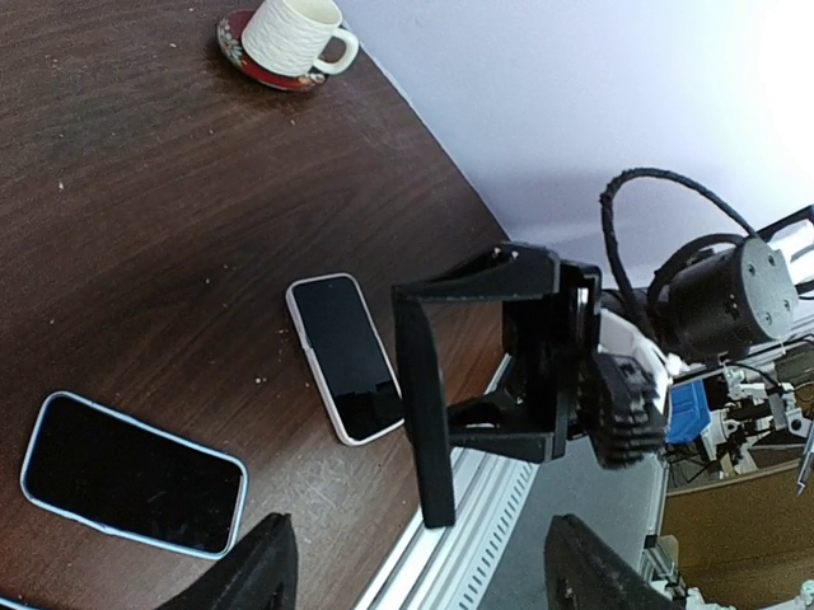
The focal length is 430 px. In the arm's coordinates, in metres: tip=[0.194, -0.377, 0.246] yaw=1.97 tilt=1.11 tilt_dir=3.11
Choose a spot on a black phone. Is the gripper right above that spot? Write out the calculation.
Black phone: at (99, 469)
Going straight down, the gripper lands at: (205, 522)
Offset right in the picture ~ -0.077 m
Offset up in the picture ~ 0.018 m
Picture right, in the arm's axes = (cos(yaw), sin(yaw)) = (cos(1.97), sin(1.97)) = (-0.389, 0.921)
Picture up, in the arm's axes = (-sin(yaw), cos(yaw)) = (-0.921, -0.389)
Move = offset right * picture right + offset up * picture up = -0.077 * (-0.389, 0.921) + 0.018 * (-0.921, -0.389) = (0.013, -0.078) m
New position = tip + move = (0.194, -0.377) + (0.013, -0.078) = (0.207, -0.455) m
Distance to move = sqrt(0.013**2 + (-0.078)**2) = 0.079 m
Lined up (within 0.02 m)? 0.079 >= 0.02, so no
